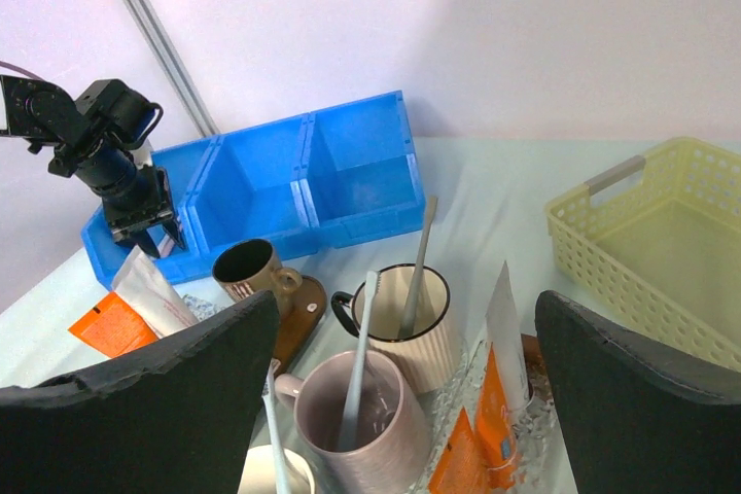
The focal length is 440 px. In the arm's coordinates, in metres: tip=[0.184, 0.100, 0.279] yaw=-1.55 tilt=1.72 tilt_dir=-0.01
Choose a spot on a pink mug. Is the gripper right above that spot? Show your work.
Pink mug: pixel (379, 467)
Going straight down, the gripper lands at: (466, 462)
Gap right in the image ≈ -0.072 m
Gap up in the image ≈ 0.033 m
Image right, in the arm's axes = (cos(yaw), sin(yaw)) = (cos(-1.55), sin(-1.55)) = (0.021, -1.000)
Image up, in the arm's axes = (-sin(yaw), cos(yaw)) = (1.000, 0.021)
Move = gap right × image right + gap up × image up = -0.072 × (0.021, -1.000) + 0.033 × (1.000, 0.021) = (0.031, 0.073) m
New position = tip + move = (0.184, 0.100) + (0.031, 0.073) = (0.215, 0.173) m
Length of the move = √(0.031² + 0.073²) = 0.079 m
Lined up (within 0.02 m)? 0.079 ≥ 0.02, so no
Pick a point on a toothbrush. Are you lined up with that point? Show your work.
Toothbrush: pixel (355, 385)
Going straight down, the gripper lands at: (466, 462)
Gap right in the image ≈ -0.092 m
Gap up in the image ≈ 0.095 m
Image right, in the arm's axes = (cos(yaw), sin(yaw)) = (cos(-1.55), sin(-1.55)) = (0.021, -1.000)
Image up, in the arm's axes = (-sin(yaw), cos(yaw)) = (1.000, 0.021)
Move = gap right × image right + gap up × image up = -0.092 × (0.021, -1.000) + 0.095 × (1.000, 0.021) = (0.093, 0.094) m
New position = tip + move = (0.184, 0.100) + (0.093, 0.094) = (0.277, 0.194) m
Length of the move = √(0.093² + 0.094²) = 0.132 m
Lined up (within 0.02 m)? 0.132 ≥ 0.02, so no
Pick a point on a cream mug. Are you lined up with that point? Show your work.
Cream mug: pixel (425, 354)
Going straight down, the gripper lands at: (466, 462)
Gap right in the image ≈ -0.034 m
Gap up in the image ≈ 0.119 m
Image right, in the arm's axes = (cos(yaw), sin(yaw)) = (cos(-1.55), sin(-1.55)) = (0.021, -1.000)
Image up, in the arm's axes = (-sin(yaw), cos(yaw)) = (1.000, 0.021)
Move = gap right × image right + gap up × image up = -0.034 × (0.021, -1.000) + 0.119 × (1.000, 0.021) = (0.118, 0.036) m
New position = tip + move = (0.184, 0.100) + (0.118, 0.036) = (0.302, 0.136) m
Length of the move = √(0.118² + 0.036²) = 0.123 m
Lined up (within 0.02 m)? 0.123 ≥ 0.02, so no
